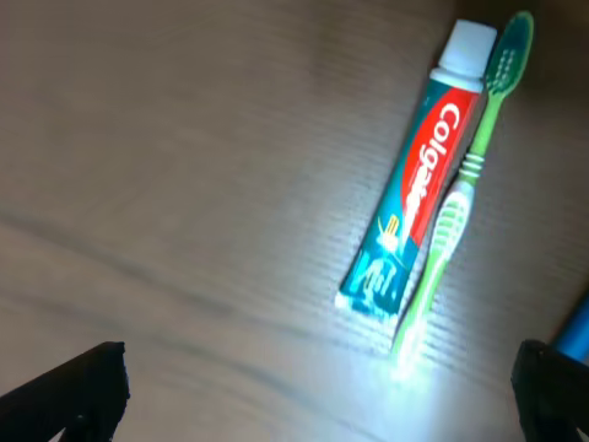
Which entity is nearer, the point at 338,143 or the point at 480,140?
the point at 480,140

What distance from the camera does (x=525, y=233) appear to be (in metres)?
0.182

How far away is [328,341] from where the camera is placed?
237mm

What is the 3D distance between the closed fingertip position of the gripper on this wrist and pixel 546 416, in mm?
51

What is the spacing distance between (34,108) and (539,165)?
0.276m

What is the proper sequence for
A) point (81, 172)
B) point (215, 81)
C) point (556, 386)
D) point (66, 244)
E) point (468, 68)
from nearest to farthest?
point (556, 386) < point (468, 68) < point (215, 81) < point (81, 172) < point (66, 244)

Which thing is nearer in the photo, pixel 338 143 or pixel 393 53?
pixel 393 53

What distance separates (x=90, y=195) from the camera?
9.96 inches

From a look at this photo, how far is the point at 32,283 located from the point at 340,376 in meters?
0.234

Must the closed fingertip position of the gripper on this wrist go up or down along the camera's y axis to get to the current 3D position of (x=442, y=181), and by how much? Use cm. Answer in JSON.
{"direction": "up", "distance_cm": 5.2}

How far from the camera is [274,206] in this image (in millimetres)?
217

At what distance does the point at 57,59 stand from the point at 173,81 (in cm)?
7.4

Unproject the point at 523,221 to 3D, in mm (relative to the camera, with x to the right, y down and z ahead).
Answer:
(107, 0, 181)

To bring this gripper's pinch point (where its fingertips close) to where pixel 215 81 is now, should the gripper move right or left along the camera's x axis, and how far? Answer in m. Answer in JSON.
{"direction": "left", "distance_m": 0.043}

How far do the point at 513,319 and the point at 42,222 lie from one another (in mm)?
296

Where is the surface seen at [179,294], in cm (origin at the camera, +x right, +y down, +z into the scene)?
(-7.3, 4.7, 25.8)

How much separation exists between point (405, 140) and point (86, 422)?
0.524ft

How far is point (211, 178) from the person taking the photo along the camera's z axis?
22.2 cm

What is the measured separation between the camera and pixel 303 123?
0.644 feet

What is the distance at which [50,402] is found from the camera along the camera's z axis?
74 mm

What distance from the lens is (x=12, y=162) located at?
0.866 feet

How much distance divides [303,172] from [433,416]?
0.165 meters

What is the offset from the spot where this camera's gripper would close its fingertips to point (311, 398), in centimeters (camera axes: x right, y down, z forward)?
(0.8, 8.1, 16.2)

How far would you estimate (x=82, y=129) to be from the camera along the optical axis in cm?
23.7

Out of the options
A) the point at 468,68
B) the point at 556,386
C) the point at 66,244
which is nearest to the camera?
the point at 556,386

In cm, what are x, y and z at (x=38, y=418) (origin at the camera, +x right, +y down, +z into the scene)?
(-4.5, 3.5, 7.2)

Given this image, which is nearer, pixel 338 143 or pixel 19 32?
pixel 338 143
